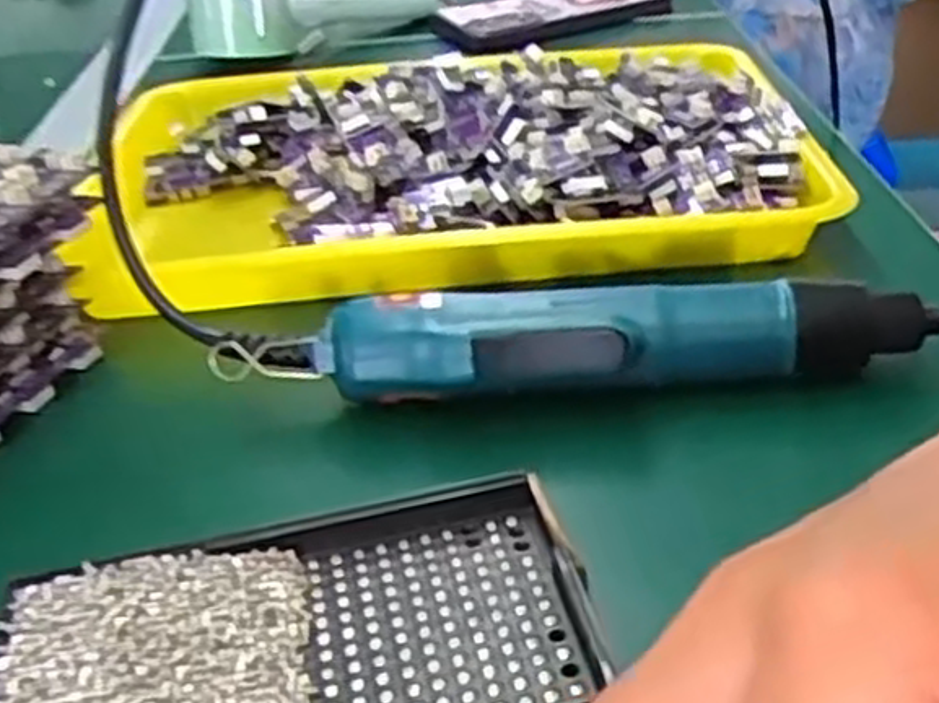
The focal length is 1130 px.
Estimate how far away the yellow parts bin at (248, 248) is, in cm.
53.2
